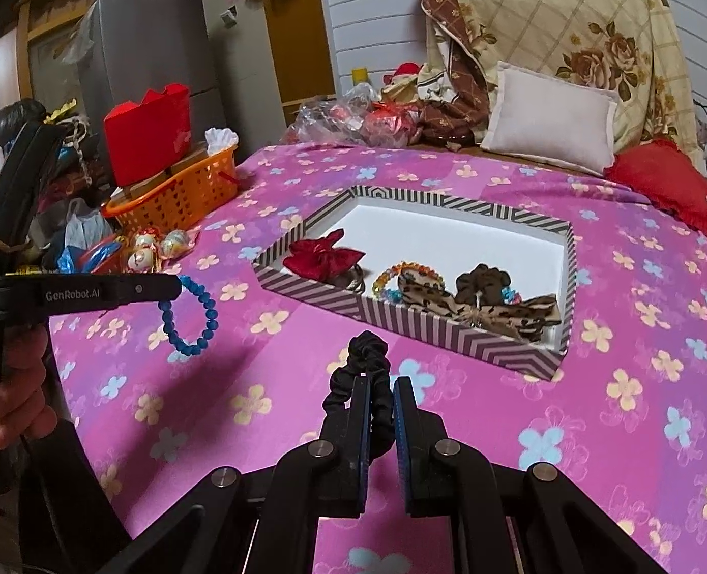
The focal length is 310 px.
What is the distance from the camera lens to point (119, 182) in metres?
0.479

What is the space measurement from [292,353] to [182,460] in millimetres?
143

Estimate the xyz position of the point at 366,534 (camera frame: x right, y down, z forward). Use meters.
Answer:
(0.006, 0.153, 0.151)

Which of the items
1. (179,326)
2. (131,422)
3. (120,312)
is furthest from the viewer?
(120,312)

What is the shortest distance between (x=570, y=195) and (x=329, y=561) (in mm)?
610

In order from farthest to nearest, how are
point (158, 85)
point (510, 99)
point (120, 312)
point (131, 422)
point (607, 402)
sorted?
point (158, 85), point (510, 99), point (120, 312), point (131, 422), point (607, 402)

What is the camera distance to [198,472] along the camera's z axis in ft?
0.641

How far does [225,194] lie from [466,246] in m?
0.533

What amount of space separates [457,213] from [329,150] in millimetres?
578

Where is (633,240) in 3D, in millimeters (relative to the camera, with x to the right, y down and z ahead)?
(432, -82, 340)

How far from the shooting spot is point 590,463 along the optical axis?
0.485 feet

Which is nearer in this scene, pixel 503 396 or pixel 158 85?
pixel 503 396

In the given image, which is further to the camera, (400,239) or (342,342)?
(400,239)

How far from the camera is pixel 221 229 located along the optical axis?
1.769 ft

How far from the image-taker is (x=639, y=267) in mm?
292

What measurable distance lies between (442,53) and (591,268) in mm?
866

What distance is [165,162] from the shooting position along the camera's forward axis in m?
0.519

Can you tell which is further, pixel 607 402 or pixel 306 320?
pixel 306 320

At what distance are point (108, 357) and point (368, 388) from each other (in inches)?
15.69

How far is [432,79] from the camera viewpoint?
34.46 inches

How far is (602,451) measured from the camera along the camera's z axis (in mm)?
150

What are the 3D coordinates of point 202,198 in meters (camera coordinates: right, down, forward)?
(-0.325, -0.192, 0.599)

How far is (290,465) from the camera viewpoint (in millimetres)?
68
